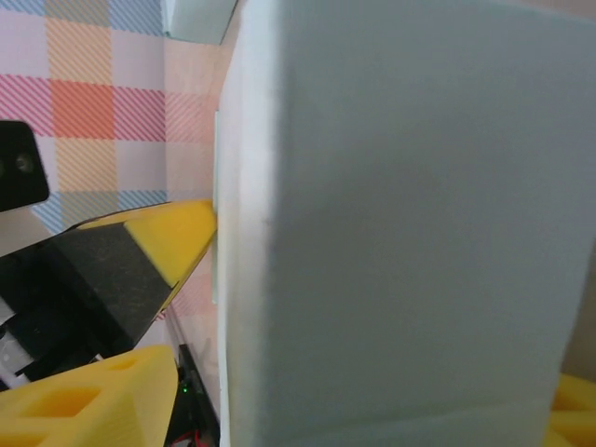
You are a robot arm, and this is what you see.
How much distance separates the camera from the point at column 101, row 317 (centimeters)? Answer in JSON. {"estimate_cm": 16.4}
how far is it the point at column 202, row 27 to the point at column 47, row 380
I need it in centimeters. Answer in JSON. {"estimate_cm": 27.0}
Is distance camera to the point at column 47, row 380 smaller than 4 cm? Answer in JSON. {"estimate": false}
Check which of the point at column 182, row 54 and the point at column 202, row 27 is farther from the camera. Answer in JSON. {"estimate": "point at column 182, row 54"}
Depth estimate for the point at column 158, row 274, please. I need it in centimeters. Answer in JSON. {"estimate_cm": 15.8}
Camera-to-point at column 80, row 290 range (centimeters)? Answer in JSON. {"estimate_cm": 16.1}
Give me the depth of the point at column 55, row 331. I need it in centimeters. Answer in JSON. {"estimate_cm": 15.7}
